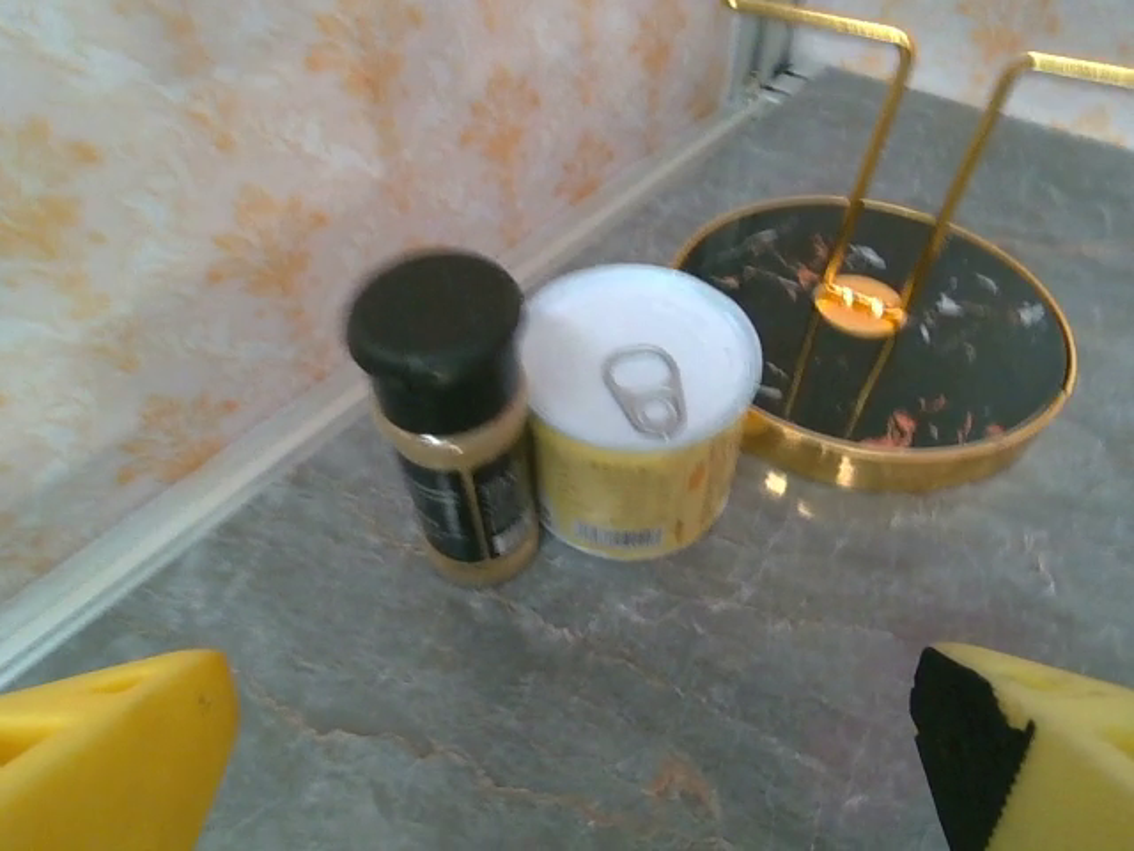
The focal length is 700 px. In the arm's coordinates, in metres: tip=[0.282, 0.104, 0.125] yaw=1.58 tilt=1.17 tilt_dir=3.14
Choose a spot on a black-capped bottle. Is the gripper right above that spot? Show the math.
Black-capped bottle: at (443, 426)
Spot straight below the gripper: (563, 848)
Error right in the image ≈ -0.028 m
Error up in the image ≈ 0.071 m
Image right, in the arm's axes = (cos(yaw), sin(yaw)) = (cos(1.58), sin(1.58)) = (-0.009, 1.000)
Image up, in the arm's axes = (-sin(yaw), cos(yaw)) = (-1.000, -0.009)
Move = error right · image right + error up · image up = -0.028 · (-0.009, 1.000) + 0.071 · (-1.000, -0.009) = (-0.071, -0.029) m
New position = tip + move = (0.282, 0.104) + (-0.071, -0.029) = (0.211, 0.075) m
Length of the move = √((-0.071)² + (-0.029)²) = 0.077 m
Lined up (within 0.02 m)? 0.077 ≥ 0.02, so no
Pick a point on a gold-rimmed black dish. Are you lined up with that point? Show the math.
Gold-rimmed black dish: at (904, 337)
Spot straight below the gripper: (563, 848)
Error right in the image ≈ 0.130 m
Error up in the image ≈ 0.166 m
Image right, in the arm's axes = (cos(yaw), sin(yaw)) = (cos(1.58), sin(1.58)) = (-0.009, 1.000)
Image up, in the arm's axes = (-sin(yaw), cos(yaw)) = (-1.000, -0.009)
Move = error right · image right + error up · image up = 0.130 · (-0.009, 1.000) + 0.166 · (-1.000, -0.009) = (-0.167, 0.129) m
New position = tip + move = (0.282, 0.104) + (-0.167, 0.129) = (0.115, 0.233) m
Length of the move = √((-0.167)² + 0.129²) = 0.211 m
Lined up (within 0.02 m)? 0.211 ≥ 0.02, so no
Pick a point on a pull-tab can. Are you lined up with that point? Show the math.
Pull-tab can: at (642, 412)
Spot straight below the gripper: (563, 848)
Error right in the image ≈ 0.021 m
Error up in the image ≈ 0.096 m
Image right, in the arm's axes = (cos(yaw), sin(yaw)) = (cos(1.58), sin(1.58)) = (-0.009, 1.000)
Image up, in the arm's axes = (-sin(yaw), cos(yaw)) = (-1.000, -0.009)
Move = error right · image right + error up · image up = 0.021 · (-0.009, 1.000) + 0.096 · (-1.000, -0.009) = (-0.096, 0.020) m
New position = tip + move = (0.282, 0.104) + (-0.096, 0.020) = (0.186, 0.124) m
Length of the move = √((-0.096)² + 0.020²) = 0.098 m
Lined up (within 0.02 m)? 0.098 ≥ 0.02, so no
